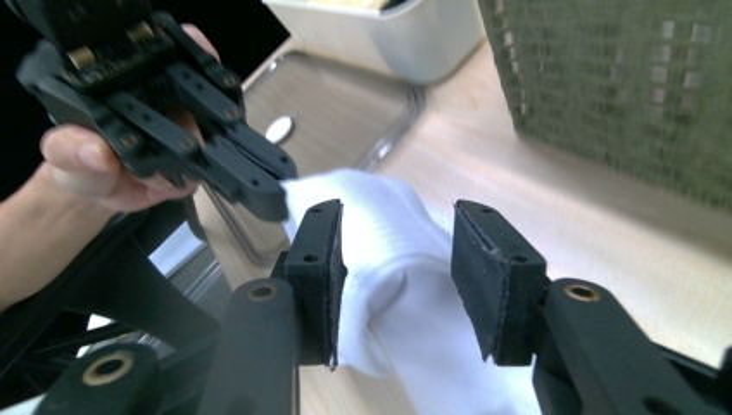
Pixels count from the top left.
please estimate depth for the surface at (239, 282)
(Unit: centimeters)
Estimated at 30.7 centimeters.

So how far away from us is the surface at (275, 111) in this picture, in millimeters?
Looks like 441 millimeters.

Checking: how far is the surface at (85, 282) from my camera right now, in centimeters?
The camera is 40.6 centimeters from the surface at (85, 282).

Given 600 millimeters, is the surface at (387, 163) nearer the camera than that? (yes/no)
Yes.

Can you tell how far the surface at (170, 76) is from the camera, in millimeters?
179 millimeters.

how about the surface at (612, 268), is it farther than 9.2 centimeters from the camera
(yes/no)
Yes.

